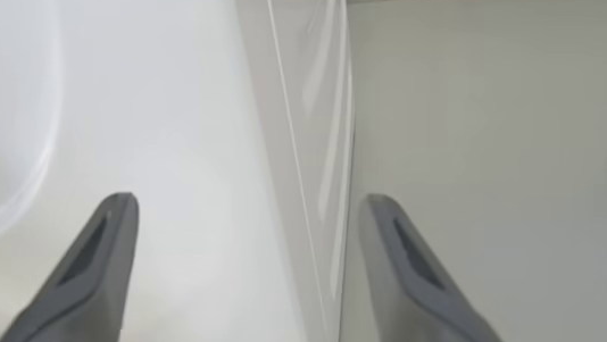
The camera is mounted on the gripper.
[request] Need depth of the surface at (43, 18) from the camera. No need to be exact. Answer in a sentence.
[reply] The surface at (43, 18) sits about 20 centimetres away.
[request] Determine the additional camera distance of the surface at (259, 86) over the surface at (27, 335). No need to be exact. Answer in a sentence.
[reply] The surface at (259, 86) sits 15 centimetres further back.
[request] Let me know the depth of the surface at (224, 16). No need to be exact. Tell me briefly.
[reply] Depth: 19 centimetres.
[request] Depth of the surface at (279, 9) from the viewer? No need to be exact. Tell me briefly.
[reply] Close to 25 centimetres.
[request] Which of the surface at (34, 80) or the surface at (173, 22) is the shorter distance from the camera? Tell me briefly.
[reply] Going with the surface at (173, 22).
